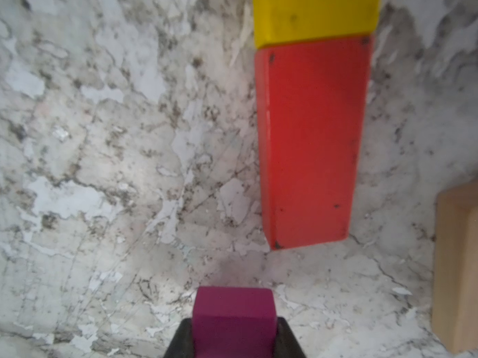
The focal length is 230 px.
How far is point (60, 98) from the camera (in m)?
0.073
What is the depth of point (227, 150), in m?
0.084
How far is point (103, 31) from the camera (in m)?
0.067
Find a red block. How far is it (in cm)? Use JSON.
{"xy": [311, 77], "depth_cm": 6.2}
